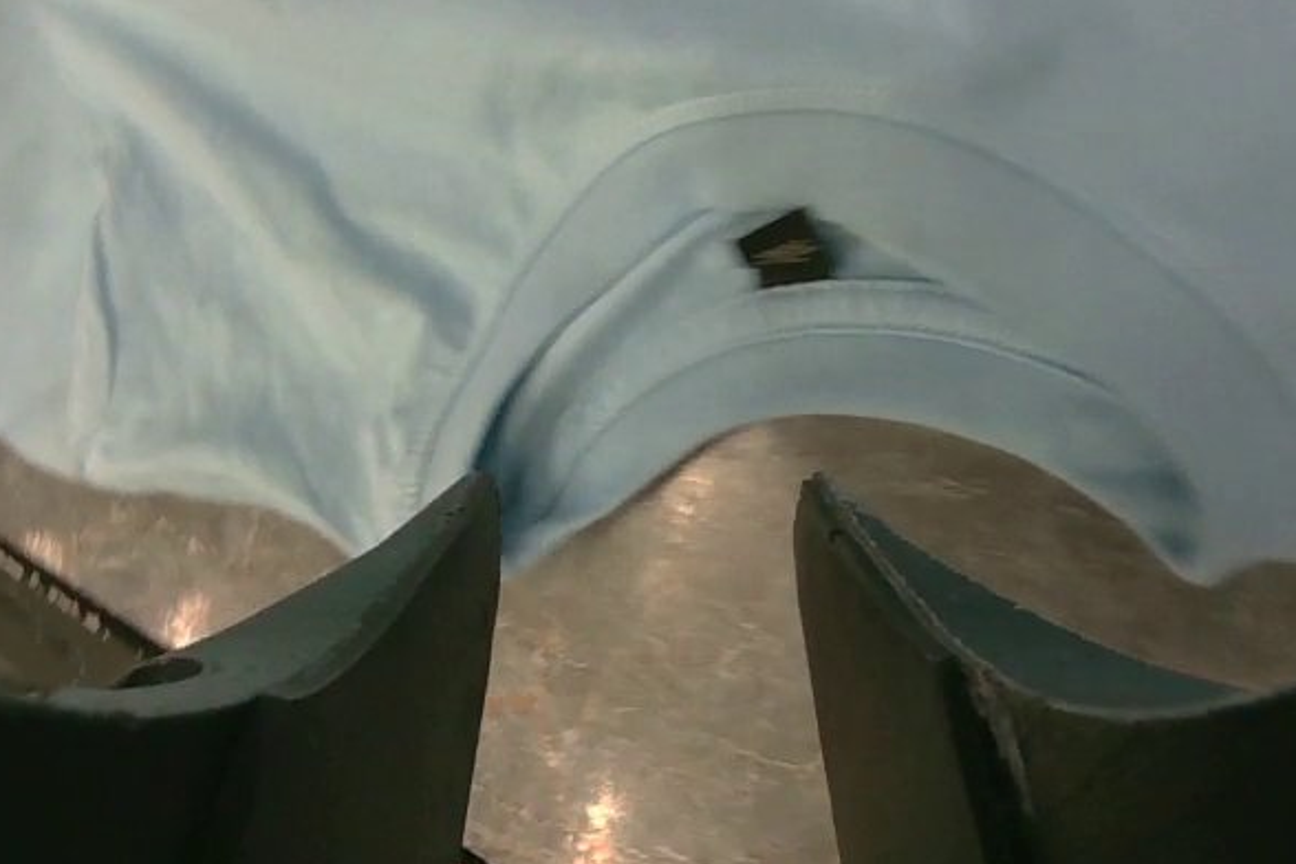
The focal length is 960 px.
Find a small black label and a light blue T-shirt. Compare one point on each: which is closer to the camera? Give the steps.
Small black label: pixel (787, 252), depth ≈ 18.7 cm
Light blue T-shirt: pixel (287, 214), depth ≈ 24.7 cm
Depths: 18.7 < 24.7
Closer: small black label
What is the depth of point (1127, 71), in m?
0.16
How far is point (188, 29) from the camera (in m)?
0.26
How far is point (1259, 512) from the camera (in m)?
0.16
